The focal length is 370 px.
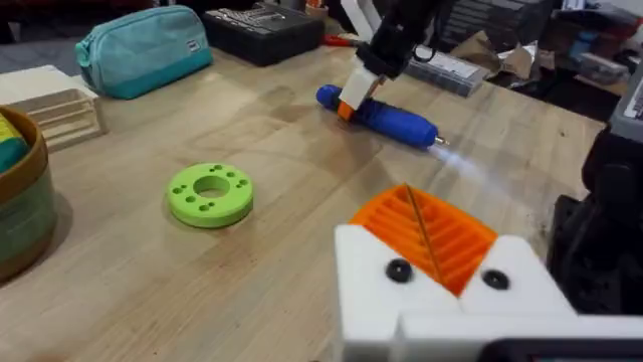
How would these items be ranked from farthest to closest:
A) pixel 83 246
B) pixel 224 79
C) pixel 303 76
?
1. pixel 303 76
2. pixel 224 79
3. pixel 83 246

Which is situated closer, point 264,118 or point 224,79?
point 264,118

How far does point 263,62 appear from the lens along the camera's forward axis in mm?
709

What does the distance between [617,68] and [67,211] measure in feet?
6.043

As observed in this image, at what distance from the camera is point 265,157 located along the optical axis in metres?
0.483

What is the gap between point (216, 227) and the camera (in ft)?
1.224

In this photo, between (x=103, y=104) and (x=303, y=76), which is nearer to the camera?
(x=103, y=104)

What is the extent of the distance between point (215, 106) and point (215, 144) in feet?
0.350

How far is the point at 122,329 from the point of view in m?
0.279

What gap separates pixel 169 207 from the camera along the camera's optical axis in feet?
1.263

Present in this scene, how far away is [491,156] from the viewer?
1.922ft

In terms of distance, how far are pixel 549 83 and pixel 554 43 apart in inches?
7.11

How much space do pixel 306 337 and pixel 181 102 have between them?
1.362 ft

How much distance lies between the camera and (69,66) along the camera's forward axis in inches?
51.14

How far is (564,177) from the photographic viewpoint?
1.873ft

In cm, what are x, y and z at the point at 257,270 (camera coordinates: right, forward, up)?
(-5.7, 34.1, -8.0)

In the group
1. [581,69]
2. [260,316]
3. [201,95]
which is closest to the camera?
[260,316]

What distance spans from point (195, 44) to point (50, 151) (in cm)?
31.5

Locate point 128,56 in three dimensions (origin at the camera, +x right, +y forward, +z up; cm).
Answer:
(-27.4, 52.6, 18.4)

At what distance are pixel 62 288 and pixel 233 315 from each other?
0.139 metres

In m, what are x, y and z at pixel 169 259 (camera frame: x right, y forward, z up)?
(-0.136, 0.334, -0.069)

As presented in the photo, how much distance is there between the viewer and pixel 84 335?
0.887 ft
